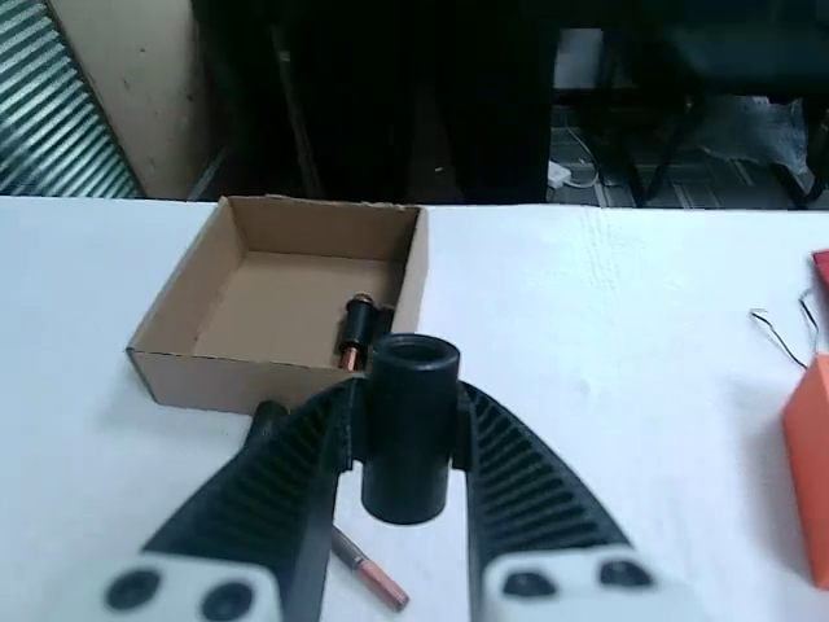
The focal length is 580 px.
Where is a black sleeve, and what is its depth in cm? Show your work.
Pixel: (408, 452)
Opposite edges: (405, 525), (416, 335)
Apparent size = sqrt((416 - 405)^2 + (525 - 335)^2) = 190 px
True size: about 4.5 cm
Distance = focal length * true size / apparent size = 580 * 4.5 / 190 = 13.7 cm
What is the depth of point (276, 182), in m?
1.68
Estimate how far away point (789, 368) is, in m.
0.36
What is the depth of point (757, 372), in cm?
35.6
